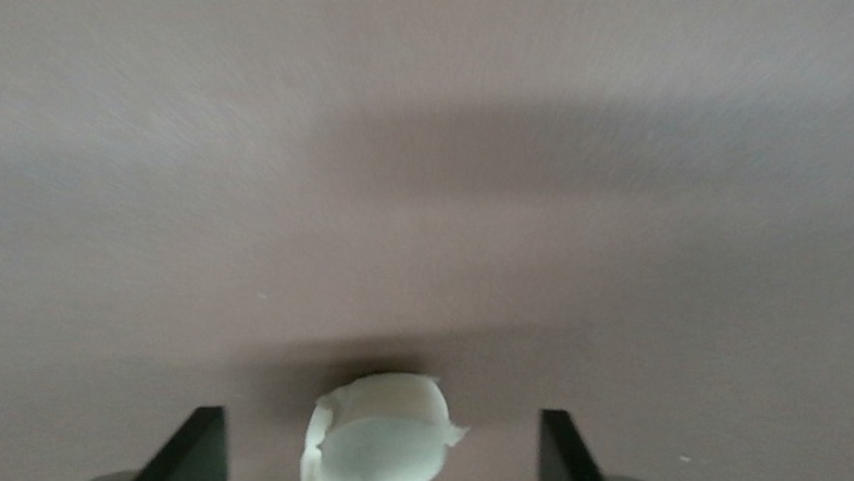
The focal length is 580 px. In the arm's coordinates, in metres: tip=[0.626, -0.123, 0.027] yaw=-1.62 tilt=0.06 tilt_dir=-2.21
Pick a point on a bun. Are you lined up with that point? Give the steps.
Bun: at (376, 463)
Spot straight below the gripper: (381, 444)
Error right in the picture ≈ -0.002 m
Error up in the picture ≈ -0.005 m
Picture right, in the arm's axes = (cos(yaw), sin(yaw)) = (cos(-1.62), sin(-1.62)) = (-0.049, -0.999)
Picture up, in the arm's axes = (-sin(yaw), cos(yaw)) = (0.999, -0.049)
Move = error right * picture right + error up * picture up = -0.002 * (-0.049, -0.999) + (-0.005) * (0.999, -0.049) = (-0.005, 0.002) m
Goal = tip + move = (0.626, -0.123) + (-0.005, 0.002) = (0.621, -0.121) m
Length of the move = sqrt((-0.005)^2 + 0.002^2) = 0.005 m
Lined up (within 0.02 m)? 0.005 < 0.02, so yes
